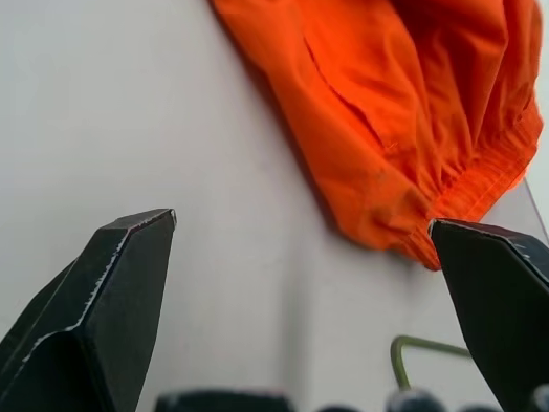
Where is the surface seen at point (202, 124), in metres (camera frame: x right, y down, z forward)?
(-0.029, -0.034, 0.169)

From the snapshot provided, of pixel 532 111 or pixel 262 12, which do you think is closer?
pixel 262 12

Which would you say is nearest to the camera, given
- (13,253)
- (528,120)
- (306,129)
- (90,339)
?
(90,339)

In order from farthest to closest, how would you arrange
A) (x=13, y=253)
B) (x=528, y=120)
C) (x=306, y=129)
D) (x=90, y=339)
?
(x=528, y=120), (x=306, y=129), (x=13, y=253), (x=90, y=339)

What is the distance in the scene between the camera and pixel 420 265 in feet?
0.738

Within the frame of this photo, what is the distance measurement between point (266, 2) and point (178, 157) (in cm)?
8.6

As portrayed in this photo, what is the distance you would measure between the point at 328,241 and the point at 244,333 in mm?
60

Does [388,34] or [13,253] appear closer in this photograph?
[13,253]

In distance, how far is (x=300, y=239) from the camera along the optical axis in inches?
7.11

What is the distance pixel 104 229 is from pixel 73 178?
0.230ft

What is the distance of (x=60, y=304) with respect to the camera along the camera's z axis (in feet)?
0.196

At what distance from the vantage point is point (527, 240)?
0.236 ft

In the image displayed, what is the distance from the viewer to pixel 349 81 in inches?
8.31

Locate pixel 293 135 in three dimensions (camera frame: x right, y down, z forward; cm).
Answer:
(0.9, -3.4, 19.8)

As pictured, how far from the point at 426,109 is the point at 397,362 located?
0.130 metres

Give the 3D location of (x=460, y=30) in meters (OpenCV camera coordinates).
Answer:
(0.100, -0.094, 0.218)

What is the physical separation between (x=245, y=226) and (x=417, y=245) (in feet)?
0.281

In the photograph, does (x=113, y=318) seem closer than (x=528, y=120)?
Yes

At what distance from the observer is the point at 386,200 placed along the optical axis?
0.602 ft

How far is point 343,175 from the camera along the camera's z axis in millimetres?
182

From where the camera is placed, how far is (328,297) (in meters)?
0.181

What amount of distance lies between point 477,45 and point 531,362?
0.197 m

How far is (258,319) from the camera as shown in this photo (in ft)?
0.519
